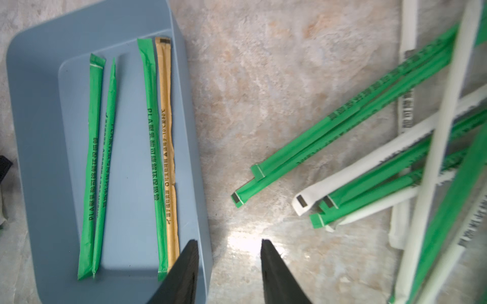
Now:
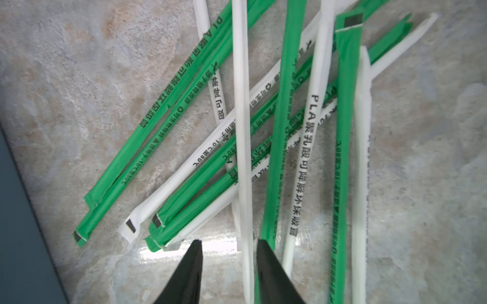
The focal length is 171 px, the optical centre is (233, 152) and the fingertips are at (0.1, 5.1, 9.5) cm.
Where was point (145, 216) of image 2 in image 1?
[320, 196]
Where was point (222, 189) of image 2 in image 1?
[397, 188]
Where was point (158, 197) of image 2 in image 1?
[334, 182]
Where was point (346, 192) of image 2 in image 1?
out of view
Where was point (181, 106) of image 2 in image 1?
[376, 109]
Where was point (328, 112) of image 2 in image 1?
out of view
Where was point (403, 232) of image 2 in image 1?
out of view
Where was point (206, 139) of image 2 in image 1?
[390, 141]
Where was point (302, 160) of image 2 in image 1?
out of view
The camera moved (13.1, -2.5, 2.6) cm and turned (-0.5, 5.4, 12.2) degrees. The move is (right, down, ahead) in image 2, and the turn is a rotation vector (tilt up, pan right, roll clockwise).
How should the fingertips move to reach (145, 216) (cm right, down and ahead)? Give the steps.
In image 1: (320, 196)
Lens distortion: small
Without the rotation = (320, 196) rotated by (0.5, -5.4, -12.2) degrees = (307, 176)
Parallax in x = 307 - 145 = 162 px
Pixels from centre = 307 - 233 = 74 px
Depth = (focal length * move right - pixels from centre * move ahead) / parallax = (171 * 13.1 - 74 * 2.6) / 162 = (2240.1 - 192.4) / 162 = 2047.7 / 162 = 12.6 cm
Right of the camera ~ -6.4 cm
Down from the camera ~ 4.5 cm
From the fingertips = (right, down, depth) - fingertips = (-6.4, 4.5, 12.6) - (0.1, 5.1, 9.5) = (-6.5, -0.6, 3.1) cm
Would closing now pinch that exact spot? no
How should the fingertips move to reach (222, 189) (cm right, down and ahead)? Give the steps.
In image 1: (397, 188)
Lens distortion: small
Without the rotation = (397, 188) rotated by (0.5, -5.4, -12.2) degrees = (372, 153)
Parallax in x = 372 - 222 = 150 px
Pixels from centre = 372 - 233 = 139 px
Depth = (focal length * move right - pixels from centre * move ahead) / parallax = (171 * 13.1 - 139 * 2.6) / 150 = (2240.1 - 361.4) / 150 = 1878.7 / 150 = 12.5 cm
Right of the camera ~ -0.8 cm
Down from the camera ~ 2.5 cm
From the fingertips = (right, down, depth) - fingertips = (-0.8, 2.5, 12.5) - (0.1, 5.1, 9.5) = (-0.9, -2.6, 3.0) cm
Would closing now pinch that exact spot? no
